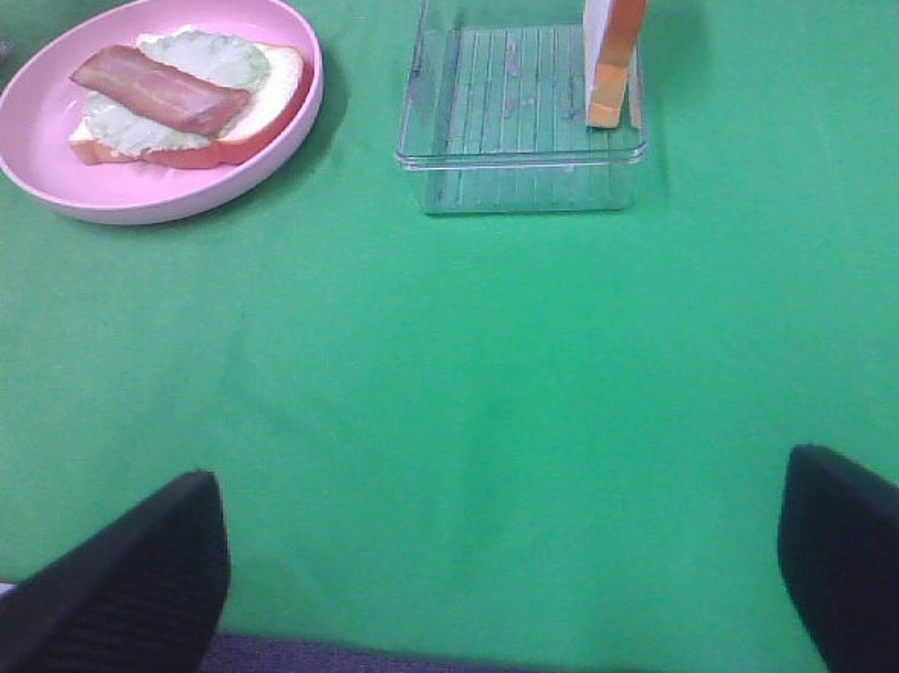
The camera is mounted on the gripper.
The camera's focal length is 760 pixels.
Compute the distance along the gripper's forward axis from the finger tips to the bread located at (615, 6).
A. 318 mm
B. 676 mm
A
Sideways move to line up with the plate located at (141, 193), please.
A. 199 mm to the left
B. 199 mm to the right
A
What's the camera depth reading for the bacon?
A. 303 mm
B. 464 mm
B
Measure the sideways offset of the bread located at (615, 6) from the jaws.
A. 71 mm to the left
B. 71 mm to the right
B
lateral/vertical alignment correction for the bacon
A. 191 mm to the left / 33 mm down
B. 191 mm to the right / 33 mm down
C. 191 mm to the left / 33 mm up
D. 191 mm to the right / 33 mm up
C
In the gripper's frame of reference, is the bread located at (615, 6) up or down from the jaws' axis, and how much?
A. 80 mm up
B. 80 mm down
A
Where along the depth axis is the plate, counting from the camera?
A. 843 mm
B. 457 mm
B
